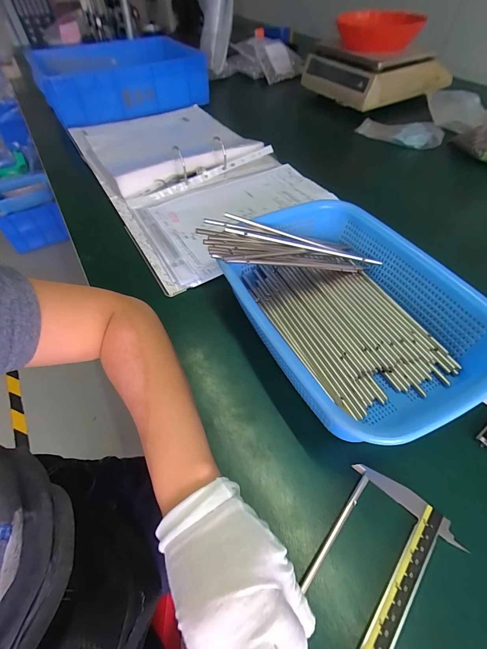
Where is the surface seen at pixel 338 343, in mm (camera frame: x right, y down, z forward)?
(106, 22, 328)

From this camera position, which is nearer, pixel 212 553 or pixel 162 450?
pixel 212 553

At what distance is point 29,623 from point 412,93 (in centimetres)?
113.2

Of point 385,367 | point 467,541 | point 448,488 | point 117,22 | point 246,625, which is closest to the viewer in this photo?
point 246,625

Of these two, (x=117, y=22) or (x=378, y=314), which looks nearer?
(x=378, y=314)

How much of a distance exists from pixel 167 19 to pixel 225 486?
152.0 centimetres

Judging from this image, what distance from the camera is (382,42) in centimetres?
66.4

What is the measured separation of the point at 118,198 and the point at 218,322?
313 mm

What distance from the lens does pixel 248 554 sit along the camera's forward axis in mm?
183

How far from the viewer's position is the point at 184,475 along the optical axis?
0.222 meters

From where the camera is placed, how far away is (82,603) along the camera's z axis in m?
0.282

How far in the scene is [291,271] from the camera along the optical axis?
0.398 m

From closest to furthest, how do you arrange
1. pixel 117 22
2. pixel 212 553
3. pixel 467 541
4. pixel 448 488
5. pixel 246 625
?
pixel 246 625 < pixel 212 553 < pixel 467 541 < pixel 448 488 < pixel 117 22

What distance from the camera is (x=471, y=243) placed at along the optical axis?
732 mm

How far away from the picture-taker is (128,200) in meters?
0.495

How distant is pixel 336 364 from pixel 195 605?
8.87 inches

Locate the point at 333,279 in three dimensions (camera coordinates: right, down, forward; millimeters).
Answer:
(121, -60, 394)

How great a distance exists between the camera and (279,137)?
39.81 inches

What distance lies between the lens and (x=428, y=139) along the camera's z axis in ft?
2.045

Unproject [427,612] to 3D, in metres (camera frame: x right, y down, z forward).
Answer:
(0.129, 0.202, 0.207)

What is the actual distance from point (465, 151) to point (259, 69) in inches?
22.87

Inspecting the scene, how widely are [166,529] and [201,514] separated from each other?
0.028 metres

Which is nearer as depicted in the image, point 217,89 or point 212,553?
point 212,553
